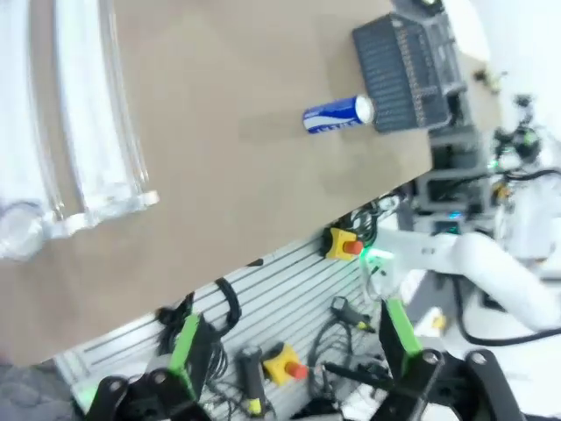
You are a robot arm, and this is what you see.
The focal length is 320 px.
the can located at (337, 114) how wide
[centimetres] ~5.2 cm
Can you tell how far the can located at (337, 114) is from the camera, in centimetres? ~53.4 cm
